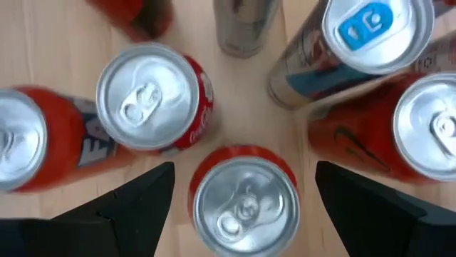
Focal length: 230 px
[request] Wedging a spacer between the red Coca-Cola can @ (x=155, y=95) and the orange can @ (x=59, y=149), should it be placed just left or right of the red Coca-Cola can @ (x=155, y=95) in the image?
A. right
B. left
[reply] B
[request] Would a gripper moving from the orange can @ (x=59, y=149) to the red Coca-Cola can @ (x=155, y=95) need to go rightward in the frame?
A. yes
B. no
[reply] A
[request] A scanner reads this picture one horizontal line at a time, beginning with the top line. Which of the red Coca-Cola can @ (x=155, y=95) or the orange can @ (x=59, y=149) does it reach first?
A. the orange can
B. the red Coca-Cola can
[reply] B
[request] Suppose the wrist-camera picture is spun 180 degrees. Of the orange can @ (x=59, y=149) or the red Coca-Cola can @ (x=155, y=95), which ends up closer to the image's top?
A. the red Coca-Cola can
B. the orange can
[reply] B
